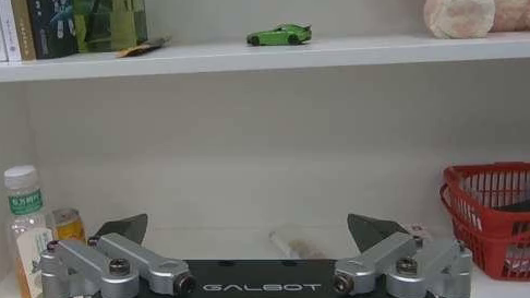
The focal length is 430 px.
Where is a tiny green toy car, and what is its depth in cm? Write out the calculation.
Position in the image: (286, 35)
Endpoints: (247, 36), (310, 33)
Apparent size = √((310 − 247)² + (36 − 33)²) = 63 px
Real size ≈ 7.8 cm
Depth = focal length × real size ÷ apparent size = 430 × 7.8 ÷ 63 = 53.2 cm
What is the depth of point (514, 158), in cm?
71.9
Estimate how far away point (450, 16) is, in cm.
48.1
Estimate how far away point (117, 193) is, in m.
0.794
